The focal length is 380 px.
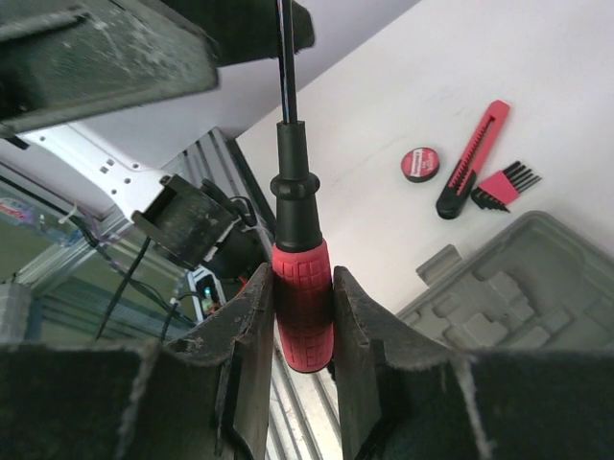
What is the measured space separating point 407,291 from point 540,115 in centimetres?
24.3

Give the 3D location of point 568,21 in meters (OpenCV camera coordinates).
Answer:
(0.311, -0.251, 0.448)

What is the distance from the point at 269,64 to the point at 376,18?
0.662ft

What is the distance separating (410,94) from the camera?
0.51 m

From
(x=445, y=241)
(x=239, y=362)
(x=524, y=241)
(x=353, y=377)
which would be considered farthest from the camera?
(x=445, y=241)

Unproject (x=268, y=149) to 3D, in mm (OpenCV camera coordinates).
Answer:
(-66, -127, 588)

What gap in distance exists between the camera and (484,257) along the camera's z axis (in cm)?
34.1

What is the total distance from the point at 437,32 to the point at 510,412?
2.032ft

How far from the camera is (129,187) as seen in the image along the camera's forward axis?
1.246 ft

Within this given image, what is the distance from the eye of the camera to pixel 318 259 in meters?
0.13

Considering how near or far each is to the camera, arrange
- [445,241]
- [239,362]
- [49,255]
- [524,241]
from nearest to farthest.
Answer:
[239,362]
[524,241]
[445,241]
[49,255]

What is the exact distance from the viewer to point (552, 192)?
0.36 metres

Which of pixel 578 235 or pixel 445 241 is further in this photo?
pixel 445 241

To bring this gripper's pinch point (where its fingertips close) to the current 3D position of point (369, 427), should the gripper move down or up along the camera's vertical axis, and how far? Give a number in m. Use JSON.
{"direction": "down", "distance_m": 0.018}

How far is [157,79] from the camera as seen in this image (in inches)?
3.70

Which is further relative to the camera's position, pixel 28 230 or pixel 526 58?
pixel 28 230

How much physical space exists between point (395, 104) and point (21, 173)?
1.977ft

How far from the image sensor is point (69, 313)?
0.81 metres

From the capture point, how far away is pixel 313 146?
0.54m

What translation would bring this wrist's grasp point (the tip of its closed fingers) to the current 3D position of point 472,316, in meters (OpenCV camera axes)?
(0.141, 0.058, 0.169)

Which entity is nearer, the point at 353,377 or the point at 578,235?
the point at 353,377

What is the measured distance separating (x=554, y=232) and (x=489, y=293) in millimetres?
78

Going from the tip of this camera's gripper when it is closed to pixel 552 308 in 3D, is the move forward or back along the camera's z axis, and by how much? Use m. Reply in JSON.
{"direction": "forward", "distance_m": 0.154}

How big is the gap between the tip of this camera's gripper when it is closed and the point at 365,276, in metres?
0.26

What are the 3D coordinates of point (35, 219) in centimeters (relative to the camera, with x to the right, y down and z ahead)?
(-47.9, -1.7, 64.6)

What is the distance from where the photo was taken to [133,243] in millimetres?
721

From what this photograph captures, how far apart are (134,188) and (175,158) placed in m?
0.34
